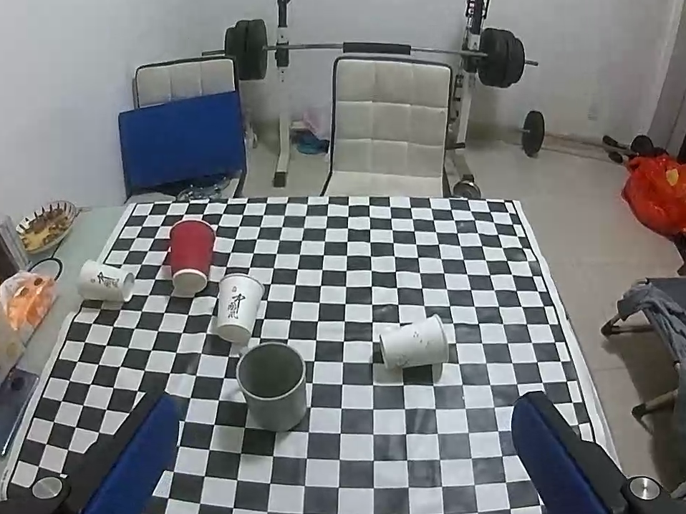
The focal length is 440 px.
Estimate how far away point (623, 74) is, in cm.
238.1
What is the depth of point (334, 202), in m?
0.961
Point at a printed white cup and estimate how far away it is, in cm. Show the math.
Position in the image: (238, 307)
Opposite edges: (229, 341), (244, 274)
Size in pixels = sqrt((244 - 229)^2 + (341 - 274)^2) = 69 px
Real size ≈ 10.9 cm
Depth = focal length * real size / size in pixels = 440 * 10.9 / 69 = 69.5 cm
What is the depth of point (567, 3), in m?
2.081
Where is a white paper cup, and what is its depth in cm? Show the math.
Position in the image: (414, 341)
Opposite edges: (381, 353), (446, 337)
Size in pixels = sqrt((446 - 381)^2 + (353 - 337)^2) = 67 px
Real size ≈ 9.7 cm
Depth = focal length * real size / size in pixels = 440 * 9.7 / 67 = 63.7 cm
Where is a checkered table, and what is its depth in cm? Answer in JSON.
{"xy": [347, 489], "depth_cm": 52.7}
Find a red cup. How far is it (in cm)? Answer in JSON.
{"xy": [192, 256], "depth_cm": 74.2}
